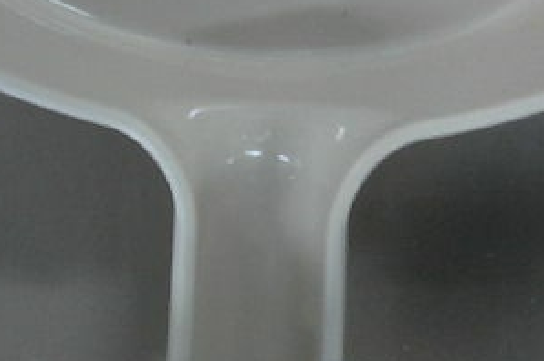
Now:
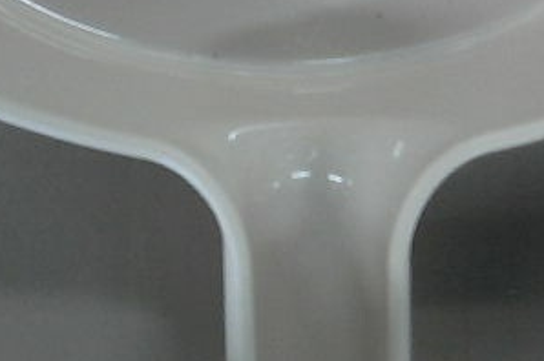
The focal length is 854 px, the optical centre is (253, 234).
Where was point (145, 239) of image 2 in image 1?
[139, 190]
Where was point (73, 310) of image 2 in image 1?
[68, 256]
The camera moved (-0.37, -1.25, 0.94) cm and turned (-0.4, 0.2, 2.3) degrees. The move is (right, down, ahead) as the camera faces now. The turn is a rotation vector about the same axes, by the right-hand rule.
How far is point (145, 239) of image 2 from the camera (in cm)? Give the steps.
Match in image 1: (139, 190)
Lens distortion: small
With the camera's turn undone = (139, 190) rotated by (0.4, -0.2, -2.3) degrees = (134, 189)
Parallax in y = 189 − 239 = -50 px
Pixels from centre = 189 − 234 = -45 px
Depth = (focal length × move down − pixels from centre × move ahead) / parallax = (854 × (-1.25) − (-45) × 0.94) / (-50) = (-1067.5 − (-42.3)) / (-50) = -1025.2 / (-50) = 20.5 cm
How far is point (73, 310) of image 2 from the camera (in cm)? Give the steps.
Match in image 1: (68, 256)
Lens distortion: small
With the camera's turn undone = (68, 256) rotated by (0.4, -0.2, -2.3) degrees = (66, 258)
Parallax in y = 258 − 310 = -52 px
Pixels from centre = 258 − 234 = 24 px
Depth = (focal length × move down − pixels from centre × move ahead) / parallax = (854 × (-1.25) − 24 × 0.94) / (-52) = (-1067.5 − 22.56) / (-52) = -1090.06 / (-52) = 21.0 cm
